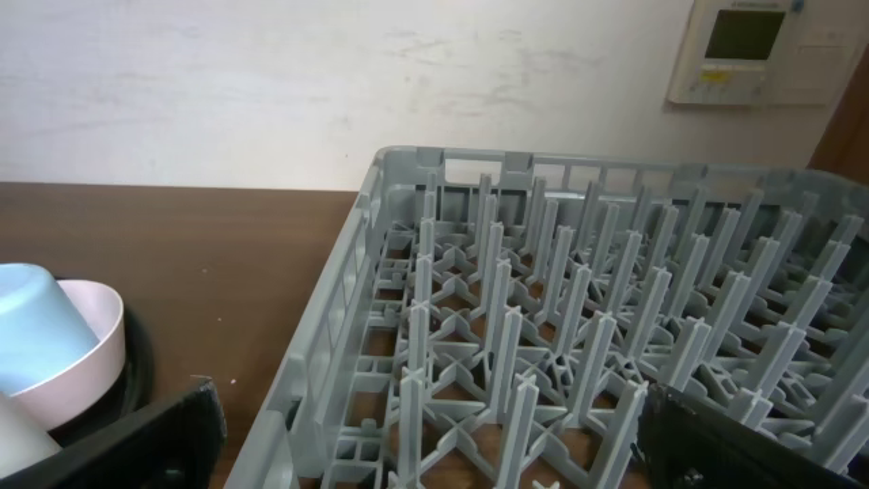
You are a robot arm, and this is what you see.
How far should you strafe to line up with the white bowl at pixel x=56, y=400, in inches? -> 8.8 in left
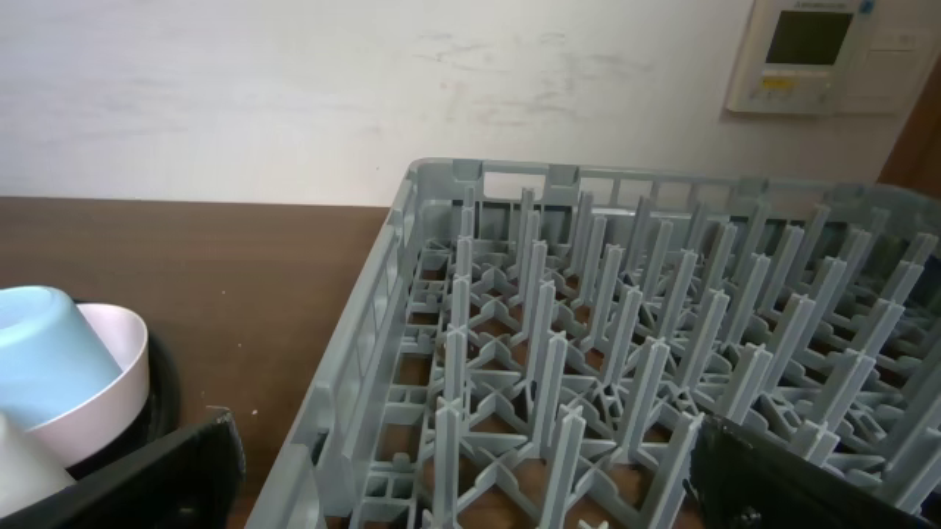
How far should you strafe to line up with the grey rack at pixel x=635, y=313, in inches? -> 4.1 in right
